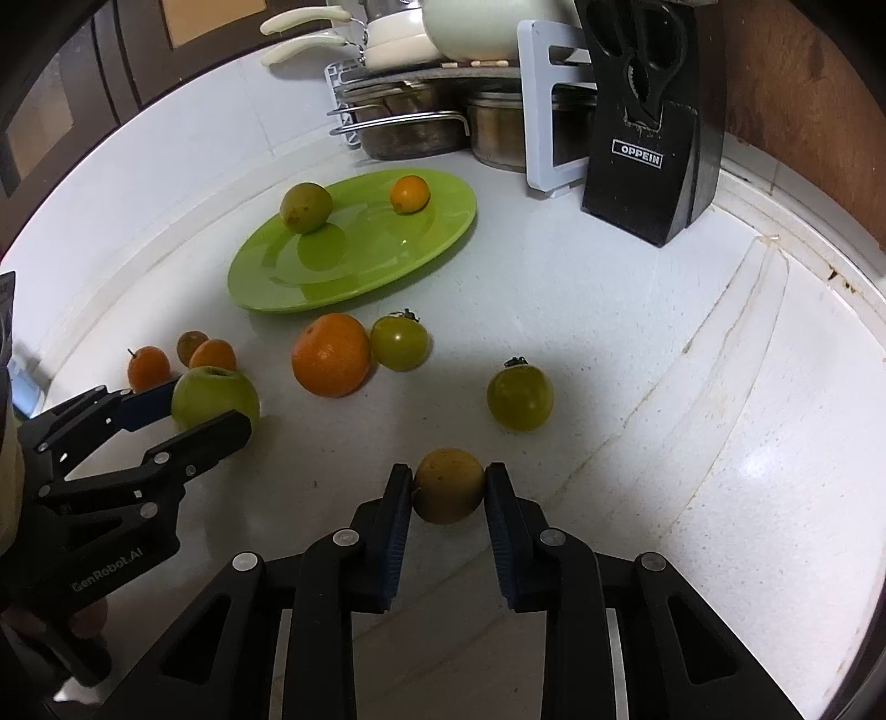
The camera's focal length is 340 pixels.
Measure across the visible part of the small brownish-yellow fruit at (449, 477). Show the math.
Physical size ≈ 2.7 cm
Edge pixels: (449, 447), (449, 524)
Size in pixels = 524 - 447 = 77 px
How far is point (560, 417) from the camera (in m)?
0.150
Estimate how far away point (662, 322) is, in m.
0.174
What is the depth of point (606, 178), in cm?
21.4
